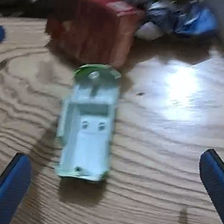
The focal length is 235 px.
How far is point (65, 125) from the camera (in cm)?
14.4
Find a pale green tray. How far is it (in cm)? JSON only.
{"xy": [88, 125], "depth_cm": 15.2}
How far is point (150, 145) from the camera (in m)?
0.157
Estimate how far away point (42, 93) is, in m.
0.192
